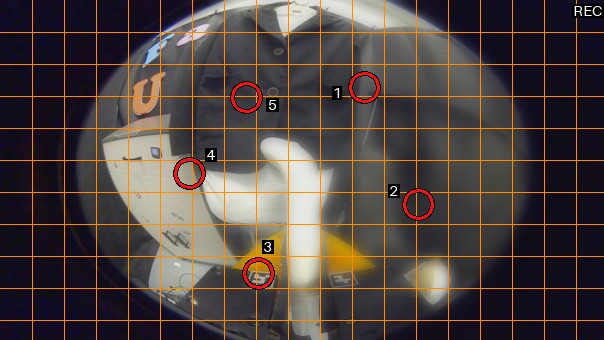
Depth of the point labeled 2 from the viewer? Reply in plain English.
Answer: Maybe 587 mm.
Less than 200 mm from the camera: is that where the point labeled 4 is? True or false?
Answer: False.
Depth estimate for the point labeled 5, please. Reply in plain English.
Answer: That's 254 mm.
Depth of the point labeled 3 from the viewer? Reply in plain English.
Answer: Looks like 65 mm.
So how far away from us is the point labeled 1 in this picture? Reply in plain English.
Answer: It's roughly 736 mm from the lens.
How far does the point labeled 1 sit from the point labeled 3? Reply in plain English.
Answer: Looks like 1015 mm.
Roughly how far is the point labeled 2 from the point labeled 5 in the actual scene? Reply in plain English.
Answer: Close to 838 mm.
